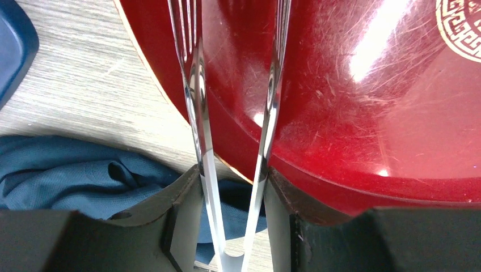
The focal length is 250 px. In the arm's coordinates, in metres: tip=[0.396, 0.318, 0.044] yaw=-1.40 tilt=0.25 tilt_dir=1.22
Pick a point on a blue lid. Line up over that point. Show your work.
Blue lid: at (19, 37)
Going straight down, the gripper lands at: (233, 166)
Gap right in the image: about -0.124 m
Gap up in the image: about 0.065 m
Image right, in the arm's axes = (cos(yaw), sin(yaw)) = (cos(-1.40), sin(-1.40)) = (0.170, -0.985)
Image up, in the arm's axes = (-sin(yaw), cos(yaw)) = (0.985, 0.170)
Move = gap right * image right + gap up * image up = -0.124 * (0.170, -0.985) + 0.065 * (0.985, 0.170) = (0.043, 0.133) m
New position = tip + move = (0.396, 0.318) + (0.043, 0.133) = (0.439, 0.451) m
Length of the move = sqrt(0.043^2 + 0.133^2) = 0.140 m
Lined up to begin with (within 0.02 m)? 0.140 >= 0.02, so no
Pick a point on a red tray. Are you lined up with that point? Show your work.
Red tray: at (378, 144)
Going straight down, the gripper lands at: (233, 166)
Gap right in the image: about 0.084 m
Gap up in the image: about 0.014 m
Image right, in the arm's axes = (cos(yaw), sin(yaw)) = (cos(-1.40), sin(-1.40)) = (0.170, -0.985)
Image up, in the arm's axes = (-sin(yaw), cos(yaw)) = (0.985, 0.170)
Move = gap right * image right + gap up * image up = 0.084 * (0.170, -0.985) + 0.014 * (0.985, 0.170) = (0.028, -0.080) m
New position = tip + move = (0.396, 0.318) + (0.028, -0.080) = (0.424, 0.238) m
Length of the move = sqrt(0.028^2 + (-0.080)^2) = 0.085 m
Lined up (within 0.02 m)? 0.085 >= 0.02, so no
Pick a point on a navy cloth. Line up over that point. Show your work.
Navy cloth: at (64, 173)
Going straight down, the gripper lands at: (233, 166)
Gap right in the image: about -0.140 m
Gap up in the image: about -0.040 m
Image right, in the arm's axes = (cos(yaw), sin(yaw)) = (cos(-1.40), sin(-1.40)) = (0.170, -0.985)
Image up, in the arm's axes = (-sin(yaw), cos(yaw)) = (0.985, 0.170)
Move = gap right * image right + gap up * image up = -0.140 * (0.170, -0.985) + (-0.040) * (0.985, 0.170) = (-0.063, 0.131) m
New position = tip + move = (0.396, 0.318) + (-0.063, 0.131) = (0.333, 0.449) m
Length of the move = sqrt((-0.063)^2 + 0.131^2) = 0.145 m
Lined up to begin with (within 0.02 m)? 0.145 >= 0.02, so no
